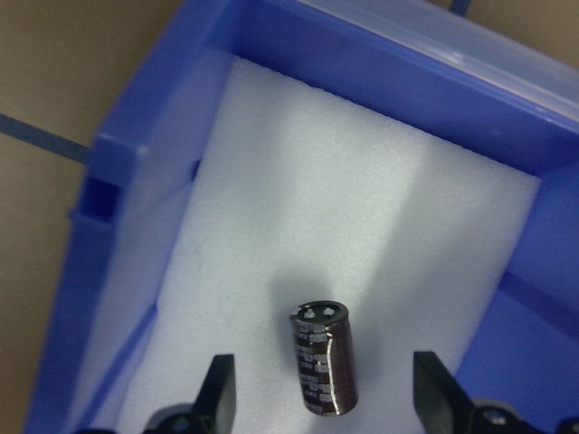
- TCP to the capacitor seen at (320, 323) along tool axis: 5.8 centimetres
